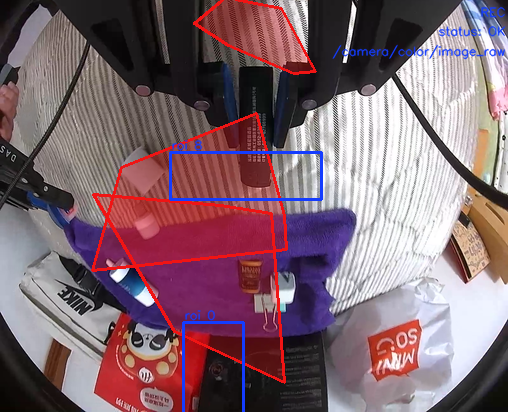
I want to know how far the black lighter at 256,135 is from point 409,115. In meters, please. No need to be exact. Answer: The distance of the black lighter at 256,135 from point 409,115 is about 0.14 m.
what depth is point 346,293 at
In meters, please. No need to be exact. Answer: Relative to the camera, point 346,293 sits at a depth of 0.24 m.
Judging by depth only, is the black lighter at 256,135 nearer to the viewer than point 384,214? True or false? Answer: True.
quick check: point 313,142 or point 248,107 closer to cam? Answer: Comparing how far point 313,142 and point 248,107 are from the camera, the nearer is point 248,107.
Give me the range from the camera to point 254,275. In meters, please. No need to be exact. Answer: The distance from the camera to point 254,275 is 0.20 m.
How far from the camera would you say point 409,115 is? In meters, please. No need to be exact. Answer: The estimated depth of point 409,115 from the camera is 0.12 m.
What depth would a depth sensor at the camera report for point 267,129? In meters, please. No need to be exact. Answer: The estimated depth of point 267,129 from the camera is 0.11 m.
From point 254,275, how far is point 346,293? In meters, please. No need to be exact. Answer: From point 254,275 to point 346,293 it is 0.16 m.
